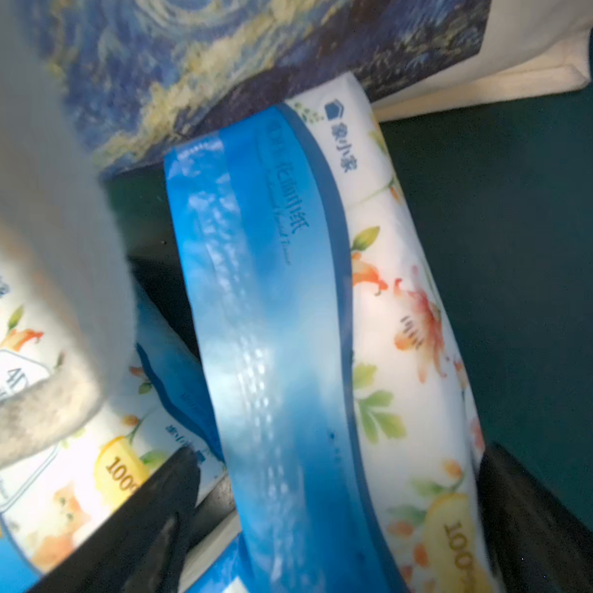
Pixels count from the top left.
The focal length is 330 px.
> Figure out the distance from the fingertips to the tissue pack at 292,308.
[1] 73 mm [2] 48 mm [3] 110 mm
2
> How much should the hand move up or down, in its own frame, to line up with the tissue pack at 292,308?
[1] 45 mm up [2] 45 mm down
1
